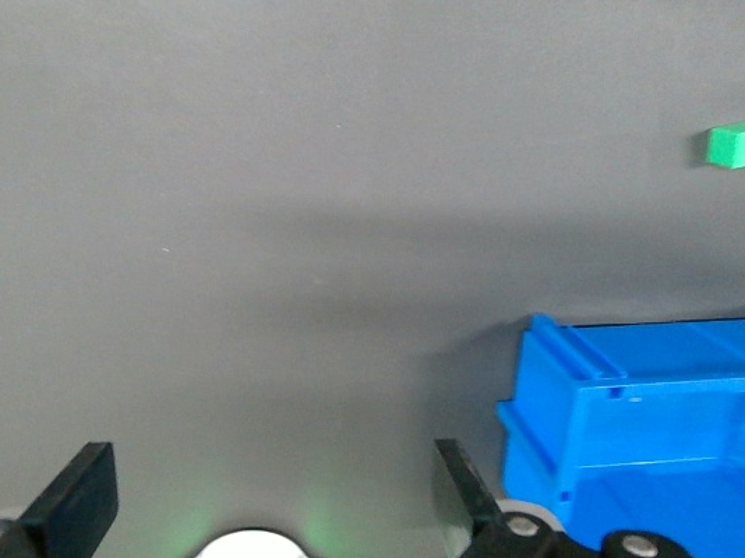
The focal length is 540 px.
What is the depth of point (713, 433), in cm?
68.6
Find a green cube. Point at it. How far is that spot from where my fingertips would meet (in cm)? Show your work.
Where the fingertips would meet: pixel (275, 476), depth ≈ 16.4 cm
Green cube: pixel (730, 145), depth ≈ 53.2 cm
Ahead = object depth − fingertip depth = 53.2 − 16.4 = 36.8 cm
Right of the fingertips ≈ 42.8 cm
Down from the fingertips ≈ -18.8 cm
Total distance = √(ahead² + right² + down²) = √(36.8² + 42.8² + (-18.8)²) = 59.5 cm
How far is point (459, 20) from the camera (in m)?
0.495
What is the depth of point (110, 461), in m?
0.150
